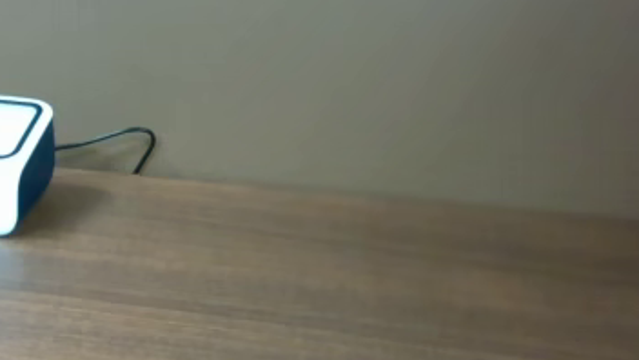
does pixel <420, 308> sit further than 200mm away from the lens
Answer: yes
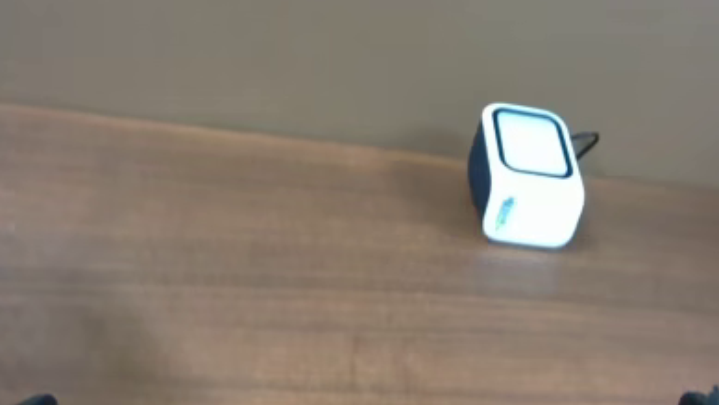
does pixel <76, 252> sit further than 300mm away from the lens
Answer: yes
